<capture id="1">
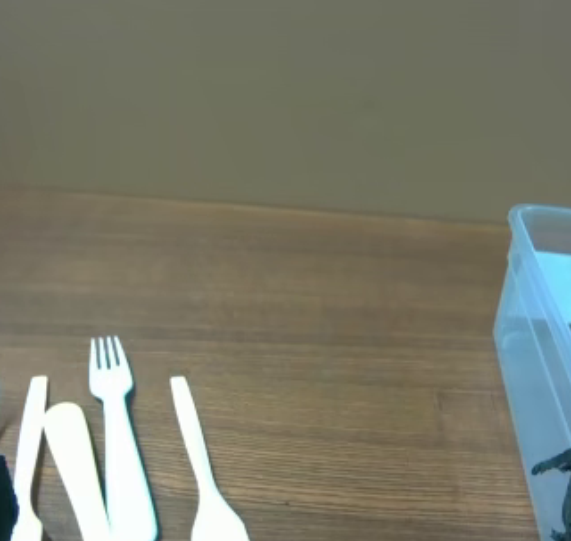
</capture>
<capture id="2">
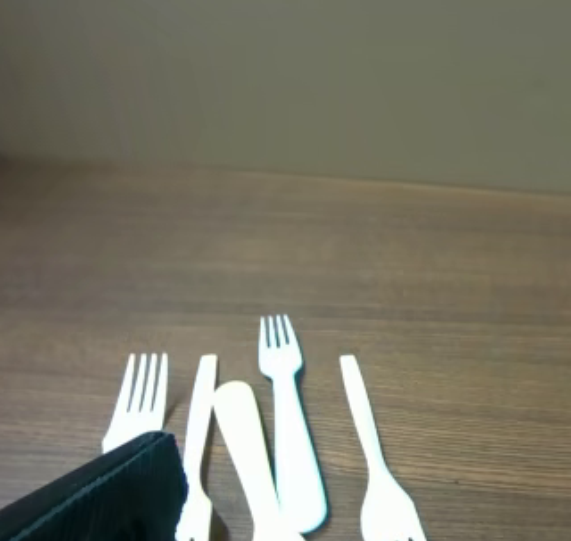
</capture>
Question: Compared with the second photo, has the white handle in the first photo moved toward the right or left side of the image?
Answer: left

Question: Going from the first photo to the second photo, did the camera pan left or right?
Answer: left

